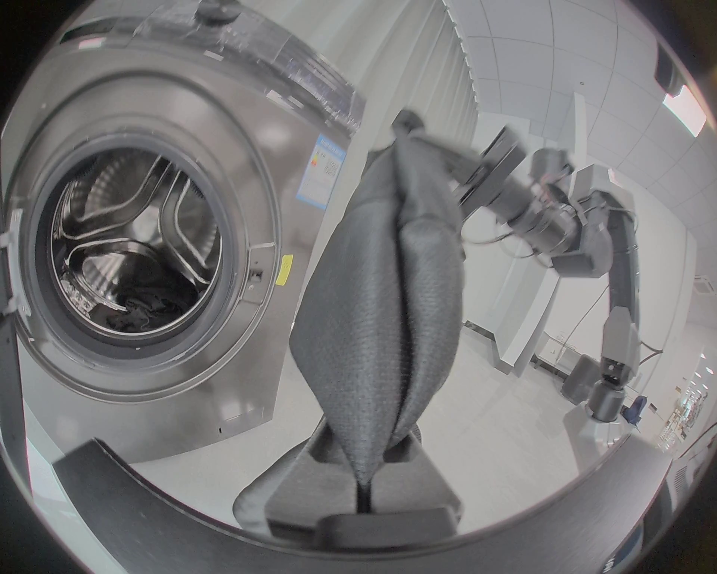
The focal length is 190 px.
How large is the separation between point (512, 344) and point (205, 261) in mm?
1986

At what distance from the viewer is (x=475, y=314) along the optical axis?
2214 millimetres

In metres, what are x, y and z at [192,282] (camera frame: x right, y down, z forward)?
(-0.461, -0.011, 0.439)

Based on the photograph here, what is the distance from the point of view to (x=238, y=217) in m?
0.233

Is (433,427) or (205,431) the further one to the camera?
(433,427)

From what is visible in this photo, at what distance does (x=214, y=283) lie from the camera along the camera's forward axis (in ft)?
0.952

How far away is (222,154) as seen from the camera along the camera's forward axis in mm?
179

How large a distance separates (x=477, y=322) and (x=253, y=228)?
8.660 ft

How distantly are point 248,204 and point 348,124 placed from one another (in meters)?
0.208

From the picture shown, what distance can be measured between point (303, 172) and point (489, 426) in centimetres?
119.9

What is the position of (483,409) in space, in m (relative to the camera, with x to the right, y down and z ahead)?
(0.682, 0.664, 0.828)

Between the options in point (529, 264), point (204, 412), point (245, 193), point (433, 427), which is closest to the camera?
point (245, 193)

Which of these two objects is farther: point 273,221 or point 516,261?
point 516,261

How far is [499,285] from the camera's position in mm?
2046

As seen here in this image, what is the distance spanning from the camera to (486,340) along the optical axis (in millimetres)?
2071

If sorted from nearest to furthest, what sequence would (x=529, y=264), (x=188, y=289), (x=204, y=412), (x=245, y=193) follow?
(x=245, y=193), (x=204, y=412), (x=188, y=289), (x=529, y=264)

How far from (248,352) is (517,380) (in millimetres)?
1952

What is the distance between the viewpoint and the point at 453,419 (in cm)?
71.3

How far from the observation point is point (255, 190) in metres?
0.231

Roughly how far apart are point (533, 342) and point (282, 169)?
1.981 m

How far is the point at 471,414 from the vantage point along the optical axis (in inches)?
30.32

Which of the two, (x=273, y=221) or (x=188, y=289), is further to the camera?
(x=188, y=289)

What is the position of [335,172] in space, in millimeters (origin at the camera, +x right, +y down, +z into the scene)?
(-40, -197, 305)
